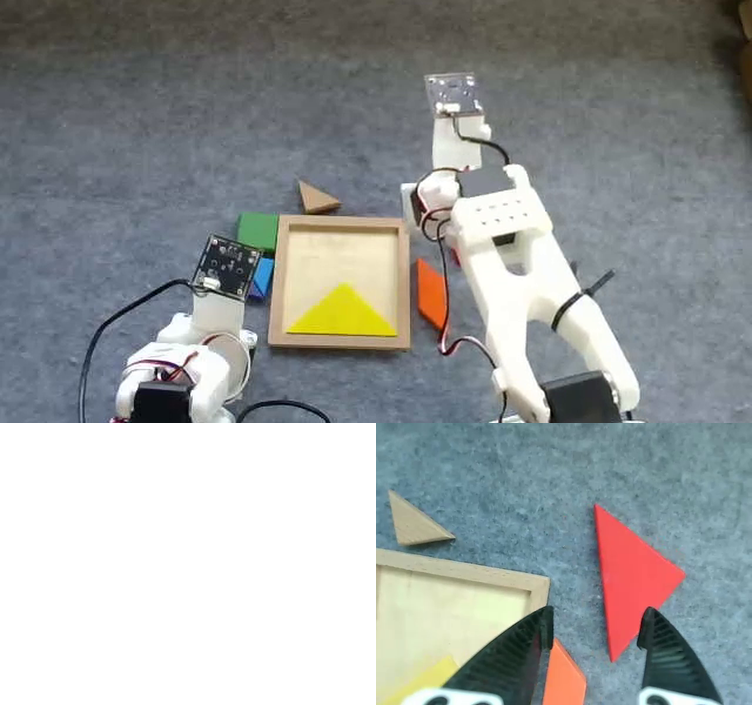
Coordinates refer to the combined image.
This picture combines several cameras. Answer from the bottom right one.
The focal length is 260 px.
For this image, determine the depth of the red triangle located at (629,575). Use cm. 15.8 cm, roughly.
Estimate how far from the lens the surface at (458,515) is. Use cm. Maybe 17.0 cm.
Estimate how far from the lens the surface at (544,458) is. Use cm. I'd estimate 16.5 cm.
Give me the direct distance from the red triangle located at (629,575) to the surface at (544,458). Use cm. They're about 8.9 cm apart.
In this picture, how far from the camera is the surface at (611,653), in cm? 16.2 cm from the camera.
